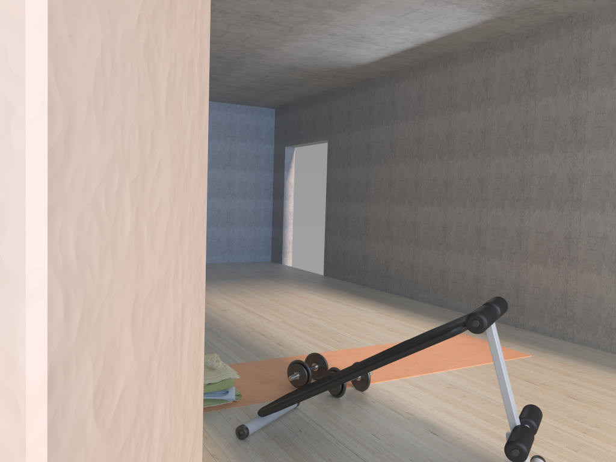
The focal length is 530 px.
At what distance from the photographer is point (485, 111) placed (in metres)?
5.36

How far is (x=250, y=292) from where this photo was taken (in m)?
6.52

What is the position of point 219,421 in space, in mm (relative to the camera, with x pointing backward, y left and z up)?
(-2737, 452, -977)

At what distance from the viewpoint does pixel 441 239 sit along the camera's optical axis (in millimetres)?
5910

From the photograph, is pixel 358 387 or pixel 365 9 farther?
pixel 365 9

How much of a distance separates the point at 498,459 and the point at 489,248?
125 inches

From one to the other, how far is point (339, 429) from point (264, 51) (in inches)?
174

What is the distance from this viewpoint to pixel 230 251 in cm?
941

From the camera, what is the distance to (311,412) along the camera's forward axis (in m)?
2.89

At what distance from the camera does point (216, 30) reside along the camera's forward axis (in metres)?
5.19

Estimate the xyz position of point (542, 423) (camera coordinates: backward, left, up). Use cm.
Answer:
(-283, -125, -102)

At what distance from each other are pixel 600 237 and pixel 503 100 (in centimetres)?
164

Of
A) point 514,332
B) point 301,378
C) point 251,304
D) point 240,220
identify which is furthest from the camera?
point 240,220

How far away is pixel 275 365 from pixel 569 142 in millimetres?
3104

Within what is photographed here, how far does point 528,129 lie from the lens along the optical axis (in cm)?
492

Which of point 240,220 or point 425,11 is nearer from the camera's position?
point 425,11

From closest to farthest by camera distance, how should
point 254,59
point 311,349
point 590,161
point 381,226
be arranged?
1. point 311,349
2. point 590,161
3. point 254,59
4. point 381,226

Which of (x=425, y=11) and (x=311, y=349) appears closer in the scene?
(x=311, y=349)

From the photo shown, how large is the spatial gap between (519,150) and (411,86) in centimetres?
181

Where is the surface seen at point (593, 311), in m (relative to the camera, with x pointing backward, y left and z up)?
(-4.37, -2.34, -0.66)

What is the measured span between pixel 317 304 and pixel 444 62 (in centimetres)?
301

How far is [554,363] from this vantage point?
393 centimetres

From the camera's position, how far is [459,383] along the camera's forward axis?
3.42 metres
